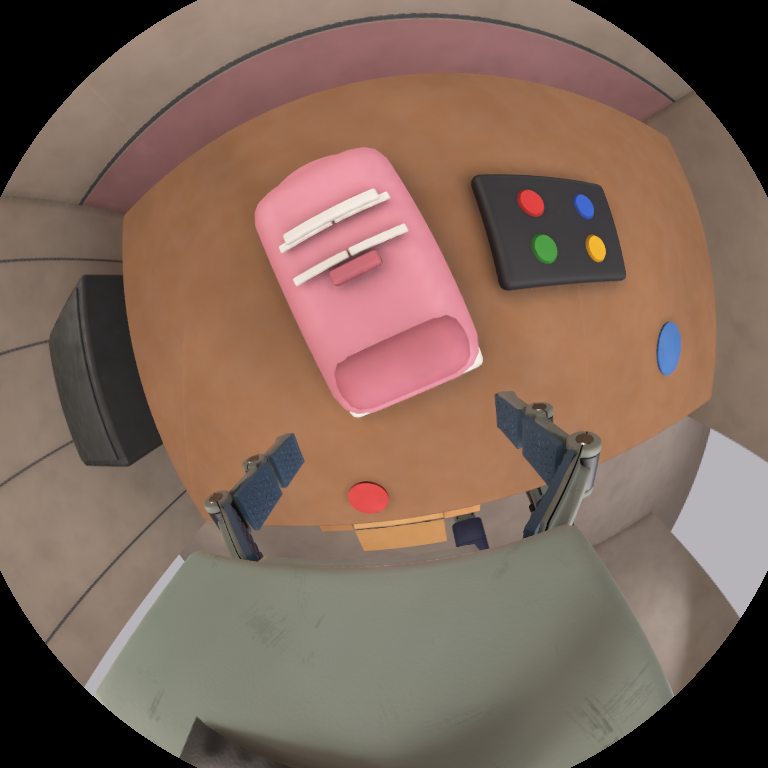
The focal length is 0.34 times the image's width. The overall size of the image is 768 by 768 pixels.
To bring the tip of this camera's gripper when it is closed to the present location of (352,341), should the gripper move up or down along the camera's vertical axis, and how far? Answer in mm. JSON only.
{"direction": "up", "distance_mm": 68}

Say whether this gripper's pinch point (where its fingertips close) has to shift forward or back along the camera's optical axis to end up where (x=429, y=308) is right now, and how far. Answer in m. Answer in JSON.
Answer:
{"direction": "forward", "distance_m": 0.039}

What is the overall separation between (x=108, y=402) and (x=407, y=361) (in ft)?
2.635

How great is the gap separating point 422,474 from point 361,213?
1.050 feet

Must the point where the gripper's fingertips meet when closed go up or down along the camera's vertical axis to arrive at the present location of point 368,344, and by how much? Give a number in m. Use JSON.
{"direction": "up", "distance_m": 0.065}

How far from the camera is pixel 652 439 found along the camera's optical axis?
1.116 m

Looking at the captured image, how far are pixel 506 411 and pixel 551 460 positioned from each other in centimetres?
5.3

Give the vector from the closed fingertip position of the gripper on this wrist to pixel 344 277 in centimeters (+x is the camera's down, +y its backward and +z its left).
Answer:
(-11.7, -2.5, 3.8)

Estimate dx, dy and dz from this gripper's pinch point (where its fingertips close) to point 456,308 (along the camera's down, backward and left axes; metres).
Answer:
(-0.097, -0.043, -0.056)

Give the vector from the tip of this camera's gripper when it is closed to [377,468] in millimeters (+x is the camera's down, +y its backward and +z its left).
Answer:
(84, -173, 16)

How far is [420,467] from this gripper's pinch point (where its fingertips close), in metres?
0.193

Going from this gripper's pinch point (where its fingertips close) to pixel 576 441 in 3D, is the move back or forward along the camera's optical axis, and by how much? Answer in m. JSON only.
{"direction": "back", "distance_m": 0.087}

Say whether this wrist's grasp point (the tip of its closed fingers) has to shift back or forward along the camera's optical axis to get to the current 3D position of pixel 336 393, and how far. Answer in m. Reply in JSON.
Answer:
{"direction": "forward", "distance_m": 0.075}

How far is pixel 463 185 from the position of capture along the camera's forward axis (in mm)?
239

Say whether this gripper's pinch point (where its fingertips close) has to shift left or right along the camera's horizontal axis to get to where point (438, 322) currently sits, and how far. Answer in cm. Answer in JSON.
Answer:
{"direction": "right", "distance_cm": 3.8}

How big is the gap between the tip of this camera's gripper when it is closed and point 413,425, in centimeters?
15.8

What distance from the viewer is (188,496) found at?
3.671 feet

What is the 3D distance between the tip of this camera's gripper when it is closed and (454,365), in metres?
0.082

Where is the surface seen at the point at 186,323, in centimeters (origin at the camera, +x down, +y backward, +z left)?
(-9.2, -30.4, 30.1)

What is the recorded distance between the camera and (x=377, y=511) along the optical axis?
354mm
